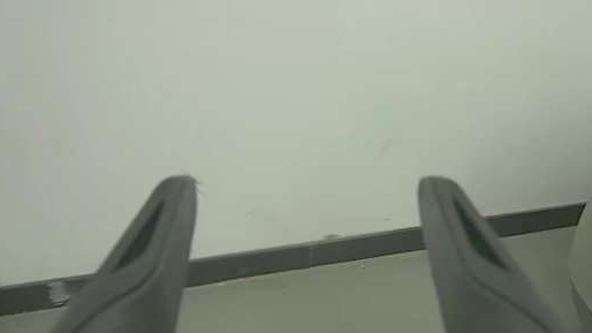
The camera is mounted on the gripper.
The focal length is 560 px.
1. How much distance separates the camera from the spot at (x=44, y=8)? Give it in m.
0.636 meters
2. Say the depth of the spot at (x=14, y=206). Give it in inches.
29.5 inches
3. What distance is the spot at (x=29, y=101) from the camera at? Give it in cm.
68.5 centimeters
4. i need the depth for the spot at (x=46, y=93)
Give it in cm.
68.4 centimeters
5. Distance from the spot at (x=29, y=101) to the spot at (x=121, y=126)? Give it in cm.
11.0 centimeters
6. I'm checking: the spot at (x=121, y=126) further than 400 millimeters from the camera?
Yes
